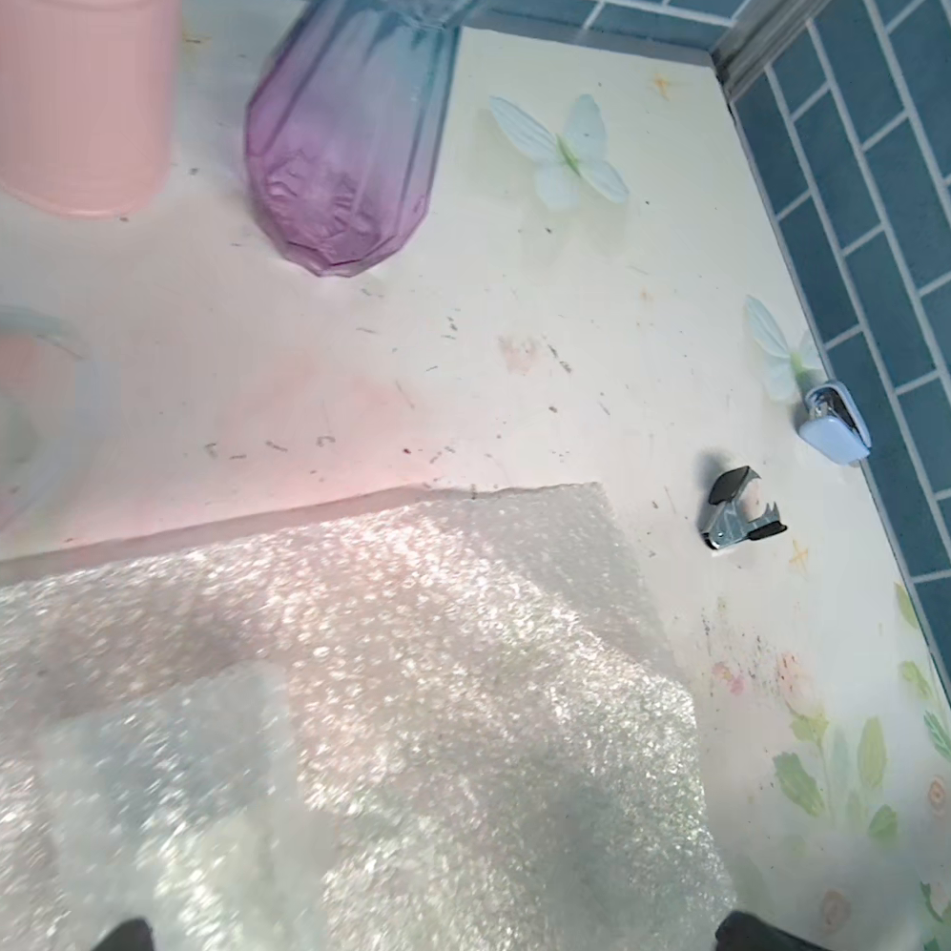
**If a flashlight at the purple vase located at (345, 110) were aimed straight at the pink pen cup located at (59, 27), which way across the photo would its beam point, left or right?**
Left.

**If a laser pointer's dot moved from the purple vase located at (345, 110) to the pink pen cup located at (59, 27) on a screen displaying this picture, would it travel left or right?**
Left.

